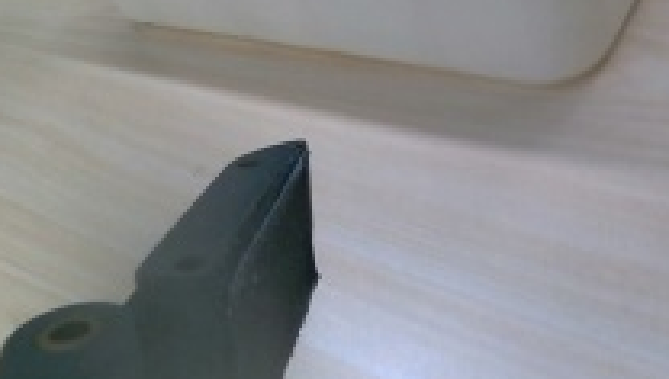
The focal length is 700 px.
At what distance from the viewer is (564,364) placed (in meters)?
0.179

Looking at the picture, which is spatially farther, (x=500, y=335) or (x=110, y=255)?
(x=110, y=255)

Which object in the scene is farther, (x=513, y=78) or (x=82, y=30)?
(x=82, y=30)

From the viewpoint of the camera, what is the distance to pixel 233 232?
7.9 centimetres

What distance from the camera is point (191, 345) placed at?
2.88 inches

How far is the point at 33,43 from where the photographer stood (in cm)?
43.5

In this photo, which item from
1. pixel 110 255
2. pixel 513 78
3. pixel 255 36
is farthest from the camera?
pixel 255 36

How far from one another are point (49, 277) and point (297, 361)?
0.394 feet

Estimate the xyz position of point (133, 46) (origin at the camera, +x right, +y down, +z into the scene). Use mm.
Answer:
(-103, -75, 383)

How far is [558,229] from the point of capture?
20.5 cm

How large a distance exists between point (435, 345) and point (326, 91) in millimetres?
131

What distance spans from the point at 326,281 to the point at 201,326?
15.8cm

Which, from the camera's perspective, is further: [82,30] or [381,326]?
[82,30]

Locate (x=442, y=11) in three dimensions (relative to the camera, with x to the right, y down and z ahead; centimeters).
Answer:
(3.7, -6.1, 23.4)

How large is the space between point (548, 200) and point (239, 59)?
177 mm

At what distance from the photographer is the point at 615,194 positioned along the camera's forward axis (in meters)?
0.204

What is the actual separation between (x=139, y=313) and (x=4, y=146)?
0.325 metres

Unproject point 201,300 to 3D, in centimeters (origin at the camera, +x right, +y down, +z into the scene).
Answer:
(-1.2, 1.1, 7.1)

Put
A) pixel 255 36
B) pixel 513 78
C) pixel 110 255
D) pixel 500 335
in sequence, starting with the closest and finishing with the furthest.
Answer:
1. pixel 500 335
2. pixel 513 78
3. pixel 110 255
4. pixel 255 36

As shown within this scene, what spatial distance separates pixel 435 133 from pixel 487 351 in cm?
9.0

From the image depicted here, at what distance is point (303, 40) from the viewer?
0.988 feet

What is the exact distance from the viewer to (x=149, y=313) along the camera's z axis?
0.238 ft

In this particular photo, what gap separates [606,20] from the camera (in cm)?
22.5
